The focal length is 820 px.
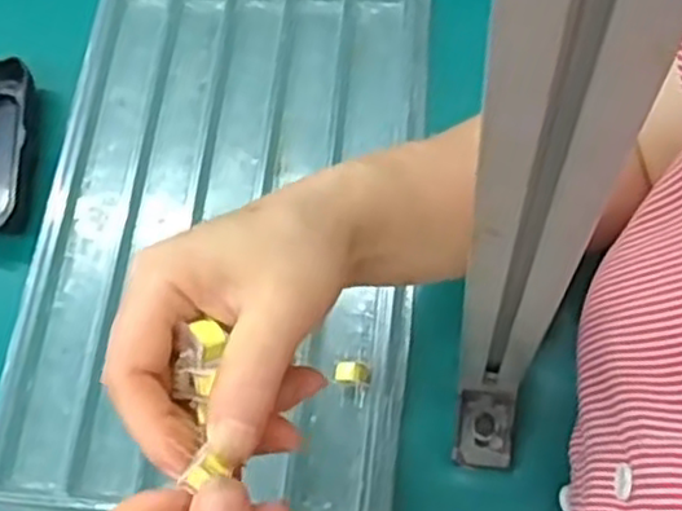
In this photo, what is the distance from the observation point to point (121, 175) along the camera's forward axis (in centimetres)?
49.3

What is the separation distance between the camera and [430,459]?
0.417m

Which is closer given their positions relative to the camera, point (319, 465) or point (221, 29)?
point (319, 465)

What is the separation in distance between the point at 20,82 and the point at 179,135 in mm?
105

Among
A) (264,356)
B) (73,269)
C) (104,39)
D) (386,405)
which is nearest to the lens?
(264,356)

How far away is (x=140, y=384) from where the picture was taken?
0.269 meters

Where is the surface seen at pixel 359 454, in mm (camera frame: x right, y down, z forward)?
(9, 99, 414)

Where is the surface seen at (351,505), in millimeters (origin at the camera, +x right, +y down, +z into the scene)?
(5, 119, 402)

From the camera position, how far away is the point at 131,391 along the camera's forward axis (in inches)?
10.49

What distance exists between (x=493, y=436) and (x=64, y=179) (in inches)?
11.31

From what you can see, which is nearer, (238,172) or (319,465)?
(319,465)

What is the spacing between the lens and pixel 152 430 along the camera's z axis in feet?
0.867

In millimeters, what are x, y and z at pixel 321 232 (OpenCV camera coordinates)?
(-7, -8, 294)

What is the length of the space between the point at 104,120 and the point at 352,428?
242 mm

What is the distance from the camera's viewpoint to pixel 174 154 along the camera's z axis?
1.611 feet

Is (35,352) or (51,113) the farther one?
(51,113)

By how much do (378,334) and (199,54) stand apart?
0.697 feet

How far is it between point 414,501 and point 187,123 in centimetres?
25.5

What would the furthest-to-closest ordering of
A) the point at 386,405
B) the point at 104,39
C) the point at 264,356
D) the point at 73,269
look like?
the point at 104,39
the point at 73,269
the point at 386,405
the point at 264,356

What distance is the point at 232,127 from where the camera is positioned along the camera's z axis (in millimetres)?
496

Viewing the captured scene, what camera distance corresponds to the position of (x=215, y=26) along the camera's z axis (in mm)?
515

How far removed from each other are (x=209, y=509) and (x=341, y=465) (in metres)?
0.186

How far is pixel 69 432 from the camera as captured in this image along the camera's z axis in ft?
1.444
